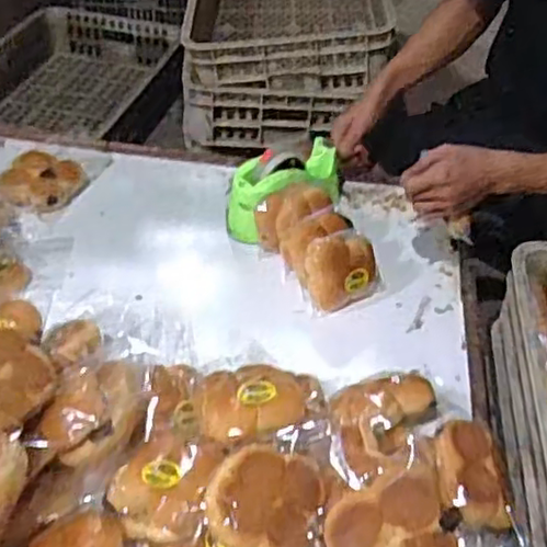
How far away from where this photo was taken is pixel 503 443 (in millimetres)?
798

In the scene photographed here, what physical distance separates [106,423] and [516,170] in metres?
0.57

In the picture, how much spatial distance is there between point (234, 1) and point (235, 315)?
3.118 ft

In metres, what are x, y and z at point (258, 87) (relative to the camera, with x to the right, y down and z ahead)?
(-0.029, -0.358, 1.375)

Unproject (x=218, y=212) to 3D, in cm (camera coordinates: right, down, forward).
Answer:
(-8.7, -9.9, 116.2)

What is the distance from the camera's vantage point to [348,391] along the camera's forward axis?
2.720 feet

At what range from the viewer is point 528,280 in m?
0.83

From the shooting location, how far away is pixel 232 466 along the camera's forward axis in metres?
0.69

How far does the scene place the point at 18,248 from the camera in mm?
1045

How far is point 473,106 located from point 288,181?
37.2cm

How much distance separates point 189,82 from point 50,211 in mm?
417

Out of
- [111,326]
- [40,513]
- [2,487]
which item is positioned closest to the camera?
[2,487]

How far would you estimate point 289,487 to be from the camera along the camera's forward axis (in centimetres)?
69.4

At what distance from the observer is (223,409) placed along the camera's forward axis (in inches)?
29.63

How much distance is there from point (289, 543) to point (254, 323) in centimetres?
34.4

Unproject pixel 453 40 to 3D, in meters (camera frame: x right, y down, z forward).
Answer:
(0.286, -0.372, 1.118)

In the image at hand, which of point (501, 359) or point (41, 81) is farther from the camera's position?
point (41, 81)

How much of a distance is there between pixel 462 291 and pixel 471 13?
44.9 cm

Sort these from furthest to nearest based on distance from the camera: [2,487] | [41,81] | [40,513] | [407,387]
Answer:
[41,81] > [407,387] > [40,513] > [2,487]

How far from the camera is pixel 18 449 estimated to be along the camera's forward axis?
695 millimetres

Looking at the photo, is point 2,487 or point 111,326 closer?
point 2,487

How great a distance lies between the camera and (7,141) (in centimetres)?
127.1
